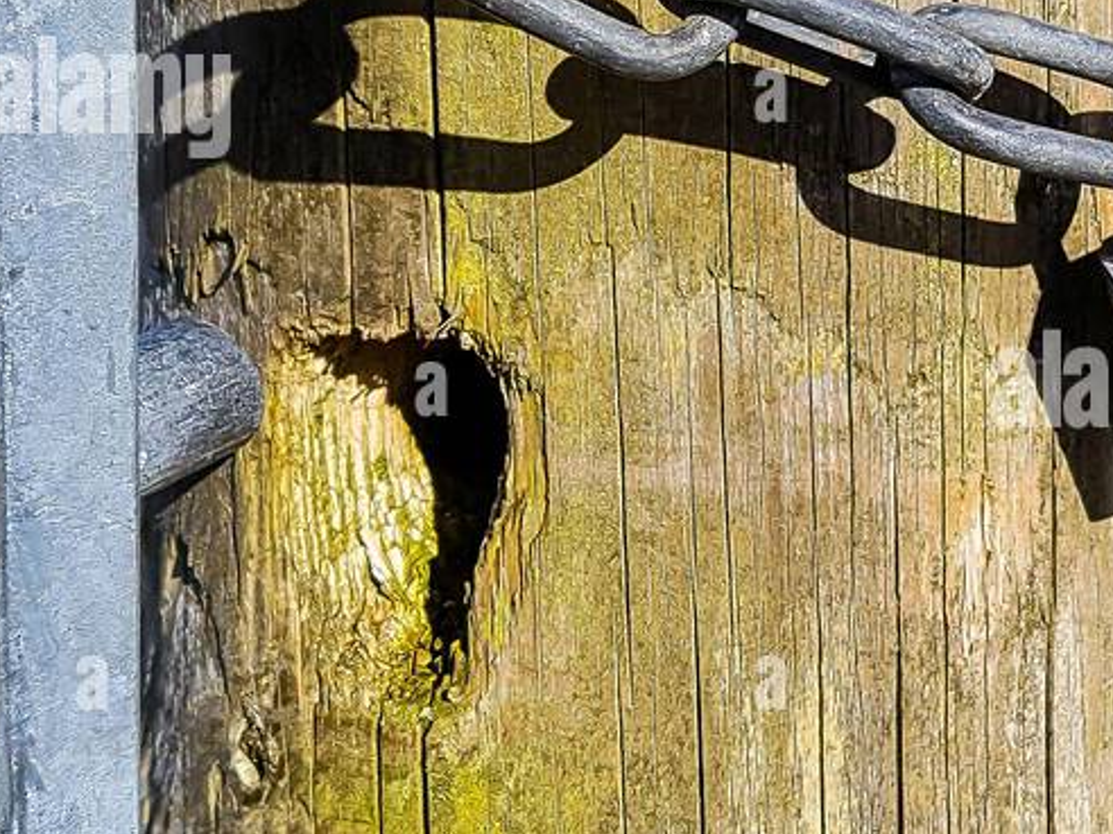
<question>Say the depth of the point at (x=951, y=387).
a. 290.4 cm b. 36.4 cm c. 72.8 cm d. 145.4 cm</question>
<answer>c. 72.8 cm</answer>
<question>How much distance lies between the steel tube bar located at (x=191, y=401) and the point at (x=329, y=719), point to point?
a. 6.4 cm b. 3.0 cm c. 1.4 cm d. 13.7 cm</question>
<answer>a. 6.4 cm</answer>
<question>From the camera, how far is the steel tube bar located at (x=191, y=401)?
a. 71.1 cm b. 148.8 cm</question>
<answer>a. 71.1 cm</answer>
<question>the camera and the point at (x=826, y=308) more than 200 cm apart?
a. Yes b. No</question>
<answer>b. No</answer>
